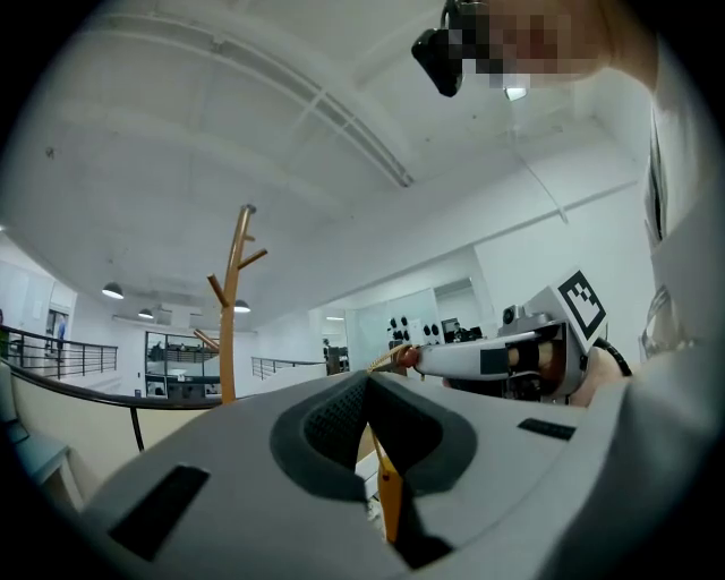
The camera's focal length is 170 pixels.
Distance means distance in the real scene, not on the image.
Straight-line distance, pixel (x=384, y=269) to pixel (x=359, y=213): 4 feet.
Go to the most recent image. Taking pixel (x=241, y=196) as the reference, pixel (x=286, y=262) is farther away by 7 feet.
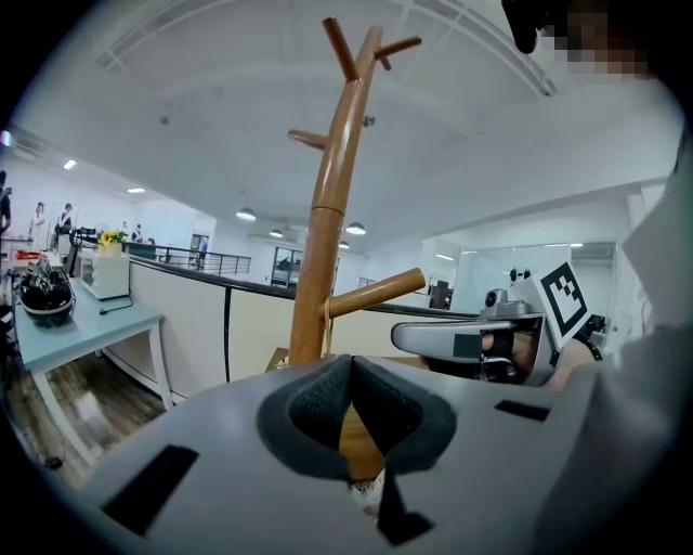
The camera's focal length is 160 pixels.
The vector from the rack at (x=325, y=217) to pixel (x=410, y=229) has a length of 13 feet.
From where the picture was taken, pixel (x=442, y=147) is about 7 feet away.
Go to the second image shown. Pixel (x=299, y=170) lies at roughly 12 feet from the camera.
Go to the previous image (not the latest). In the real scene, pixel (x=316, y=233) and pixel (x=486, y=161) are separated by 11 feet, point to point.
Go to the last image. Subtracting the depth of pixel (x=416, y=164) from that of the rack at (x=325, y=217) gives -9 feet.
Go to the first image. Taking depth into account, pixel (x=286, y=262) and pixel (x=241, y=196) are 7 feet apart.
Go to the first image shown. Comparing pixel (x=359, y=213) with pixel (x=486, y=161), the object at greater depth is pixel (x=359, y=213).
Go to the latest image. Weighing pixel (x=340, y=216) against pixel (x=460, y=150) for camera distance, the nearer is pixel (x=340, y=216).
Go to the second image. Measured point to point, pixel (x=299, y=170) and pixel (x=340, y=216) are 15 feet apart.
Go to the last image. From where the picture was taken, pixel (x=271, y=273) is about 22 feet away.
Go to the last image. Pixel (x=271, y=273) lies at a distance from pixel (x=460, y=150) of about 24 feet.
